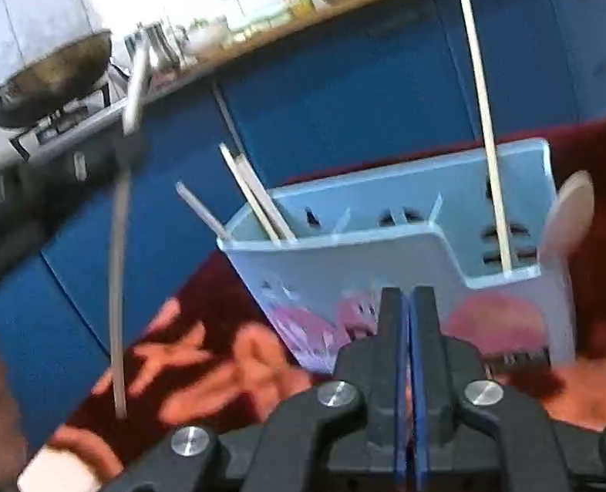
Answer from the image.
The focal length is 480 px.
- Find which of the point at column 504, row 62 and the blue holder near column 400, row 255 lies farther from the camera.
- I'd go with the point at column 504, row 62.
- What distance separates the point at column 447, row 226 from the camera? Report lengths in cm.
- It's roughly 26.8 centimetres from the lens.
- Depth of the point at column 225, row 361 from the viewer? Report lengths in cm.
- Close to 36.0 centimetres.
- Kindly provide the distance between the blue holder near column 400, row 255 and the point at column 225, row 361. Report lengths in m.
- It comes to 0.198 metres.
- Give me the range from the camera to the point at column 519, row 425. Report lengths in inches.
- 2.7 inches.
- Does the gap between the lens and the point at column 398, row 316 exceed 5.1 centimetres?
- yes
